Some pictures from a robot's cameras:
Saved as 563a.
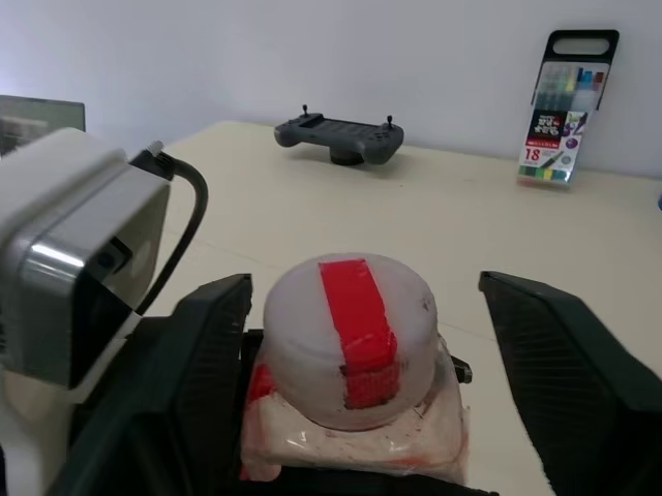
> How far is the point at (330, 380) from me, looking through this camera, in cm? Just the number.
8
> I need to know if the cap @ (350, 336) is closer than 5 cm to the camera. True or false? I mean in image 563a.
False
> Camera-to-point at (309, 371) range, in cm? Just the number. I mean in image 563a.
8
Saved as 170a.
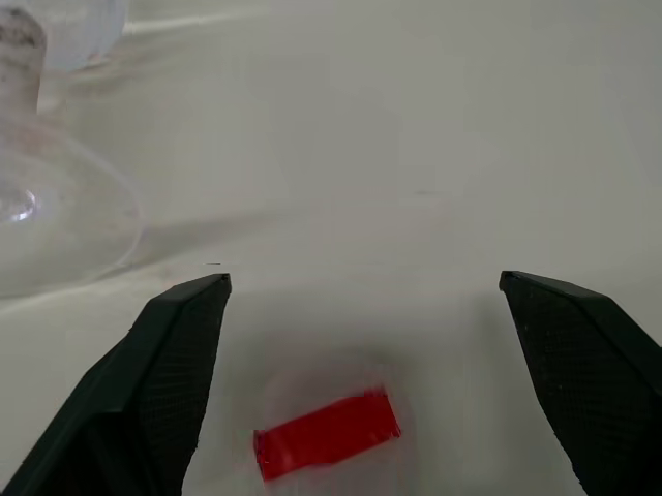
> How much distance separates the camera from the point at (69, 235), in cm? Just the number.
14
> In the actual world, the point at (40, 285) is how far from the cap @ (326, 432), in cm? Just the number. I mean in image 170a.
10
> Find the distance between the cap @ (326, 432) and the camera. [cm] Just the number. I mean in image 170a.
9
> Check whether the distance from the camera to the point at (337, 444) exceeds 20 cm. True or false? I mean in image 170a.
False
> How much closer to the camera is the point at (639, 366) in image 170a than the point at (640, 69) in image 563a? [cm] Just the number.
45
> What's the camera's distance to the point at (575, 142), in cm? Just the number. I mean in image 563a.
52
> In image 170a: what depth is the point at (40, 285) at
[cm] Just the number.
13
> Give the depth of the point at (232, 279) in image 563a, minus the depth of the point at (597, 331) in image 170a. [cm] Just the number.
3
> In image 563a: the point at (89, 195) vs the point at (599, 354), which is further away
point at (89, 195)
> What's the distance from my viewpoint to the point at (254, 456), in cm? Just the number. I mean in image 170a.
9
